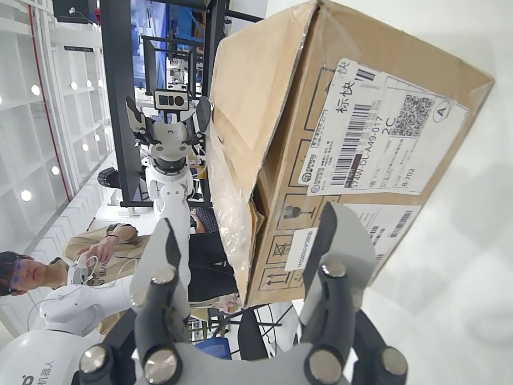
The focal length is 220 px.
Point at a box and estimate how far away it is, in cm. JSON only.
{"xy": [331, 105], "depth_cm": 12.7}
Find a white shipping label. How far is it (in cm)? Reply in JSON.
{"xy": [382, 133], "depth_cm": 14.8}
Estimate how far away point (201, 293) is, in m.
0.94
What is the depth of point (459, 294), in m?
0.18
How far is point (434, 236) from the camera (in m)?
0.20
